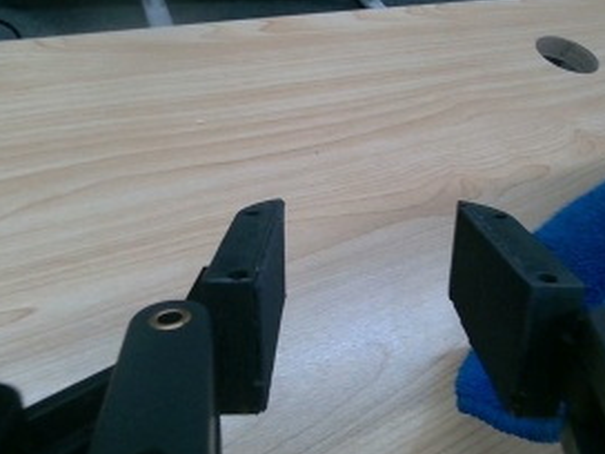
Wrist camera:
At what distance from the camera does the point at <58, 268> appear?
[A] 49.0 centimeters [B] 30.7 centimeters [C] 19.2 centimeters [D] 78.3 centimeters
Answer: C
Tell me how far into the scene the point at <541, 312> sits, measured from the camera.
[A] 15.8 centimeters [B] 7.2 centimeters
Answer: B
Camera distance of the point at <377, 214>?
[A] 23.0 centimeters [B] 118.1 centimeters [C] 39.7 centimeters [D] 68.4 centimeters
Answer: A
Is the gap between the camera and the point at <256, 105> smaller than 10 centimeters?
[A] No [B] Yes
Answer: A
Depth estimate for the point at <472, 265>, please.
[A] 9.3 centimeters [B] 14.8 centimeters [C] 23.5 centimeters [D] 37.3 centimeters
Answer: A
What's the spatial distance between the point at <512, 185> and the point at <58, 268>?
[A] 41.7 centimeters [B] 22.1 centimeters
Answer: B
